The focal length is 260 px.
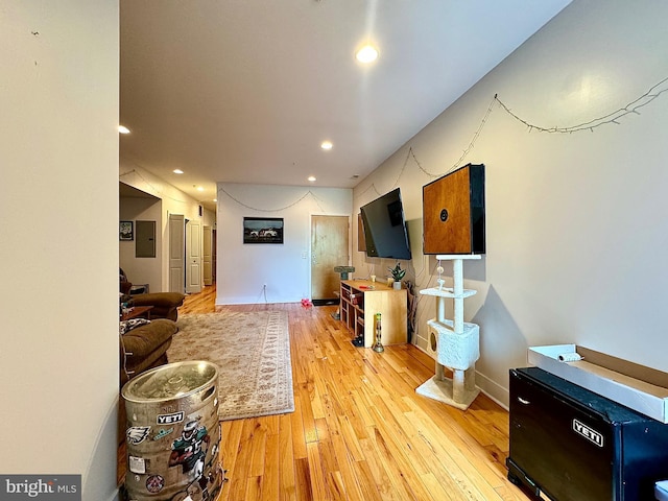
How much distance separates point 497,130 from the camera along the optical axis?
2.02 metres

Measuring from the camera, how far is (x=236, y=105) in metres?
2.50

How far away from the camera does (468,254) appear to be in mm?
2092

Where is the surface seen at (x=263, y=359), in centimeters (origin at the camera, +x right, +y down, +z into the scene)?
(-75, 116, 279)

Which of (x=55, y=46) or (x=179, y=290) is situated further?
(x=179, y=290)

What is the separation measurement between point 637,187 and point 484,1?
4.09ft

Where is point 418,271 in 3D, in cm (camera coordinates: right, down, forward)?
(104, 26, 323)

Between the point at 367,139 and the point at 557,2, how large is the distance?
202cm

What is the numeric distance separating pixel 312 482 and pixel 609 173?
7.18 ft

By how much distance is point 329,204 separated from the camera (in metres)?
5.96

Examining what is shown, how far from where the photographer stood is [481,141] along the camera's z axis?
2170 millimetres

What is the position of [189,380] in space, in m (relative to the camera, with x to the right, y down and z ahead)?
(-0.72, 0.65, 1.31)

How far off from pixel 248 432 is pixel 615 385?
6.26 feet

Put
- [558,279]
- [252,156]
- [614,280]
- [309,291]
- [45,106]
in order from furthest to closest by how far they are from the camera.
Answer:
[309,291] > [252,156] > [558,279] > [614,280] > [45,106]

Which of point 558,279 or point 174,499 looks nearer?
point 174,499

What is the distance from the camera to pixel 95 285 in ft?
3.45

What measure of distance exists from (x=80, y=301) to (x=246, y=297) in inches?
192

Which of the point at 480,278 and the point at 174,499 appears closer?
the point at 174,499

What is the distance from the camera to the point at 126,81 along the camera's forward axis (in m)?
2.13

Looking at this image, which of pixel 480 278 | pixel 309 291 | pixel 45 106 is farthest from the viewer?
pixel 309 291

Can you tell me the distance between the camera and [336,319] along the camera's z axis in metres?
4.48

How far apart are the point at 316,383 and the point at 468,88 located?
114 inches

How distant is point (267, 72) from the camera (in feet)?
6.65
